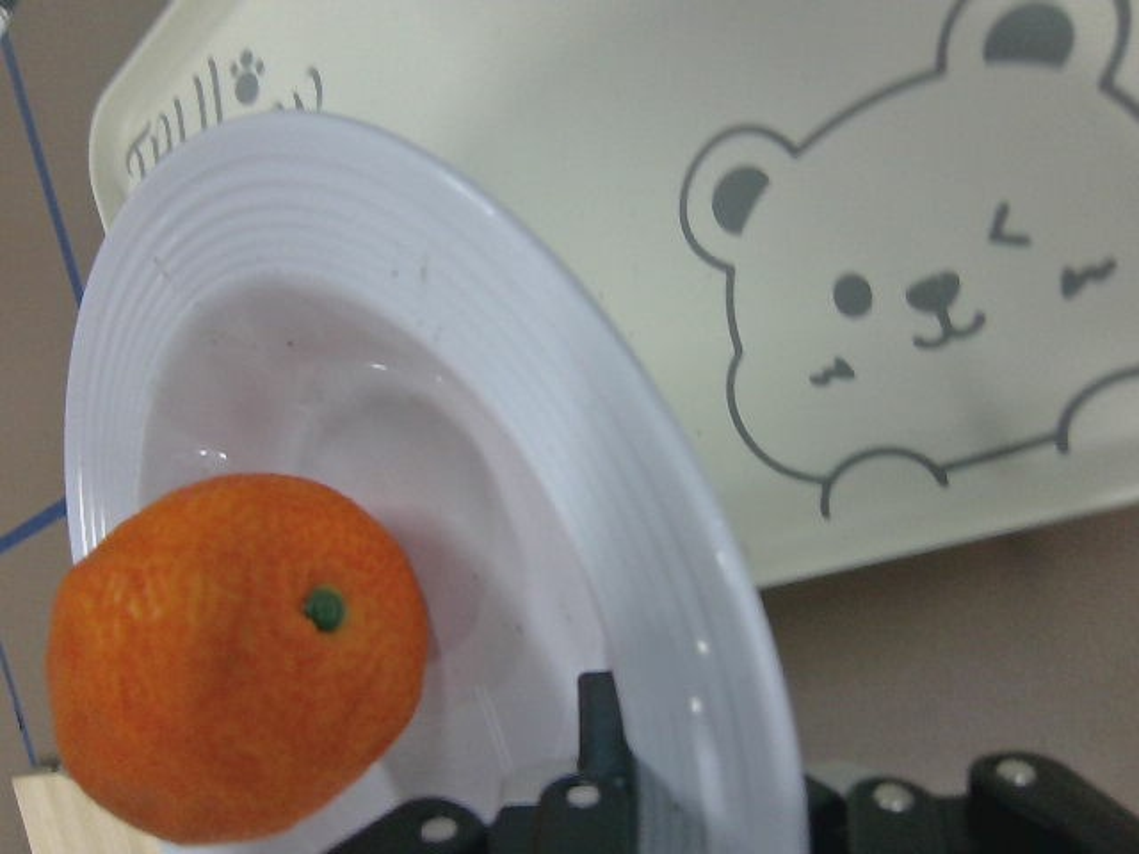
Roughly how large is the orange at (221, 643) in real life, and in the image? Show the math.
Physical size ≈ 6.5 cm
Opposite edges: (125, 523), (338, 790)
Apparent size = sqrt((338 - 125)^2 + (790 - 523)^2) = 342 px
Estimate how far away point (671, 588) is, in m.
0.106
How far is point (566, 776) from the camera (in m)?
0.117
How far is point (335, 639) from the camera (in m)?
0.154
